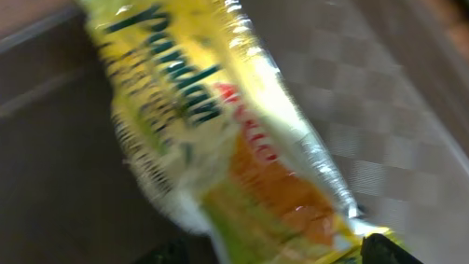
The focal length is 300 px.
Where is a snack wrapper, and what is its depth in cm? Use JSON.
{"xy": [224, 152], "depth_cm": 8.7}
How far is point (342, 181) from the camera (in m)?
0.11
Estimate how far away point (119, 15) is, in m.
0.09
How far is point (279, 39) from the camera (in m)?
0.12
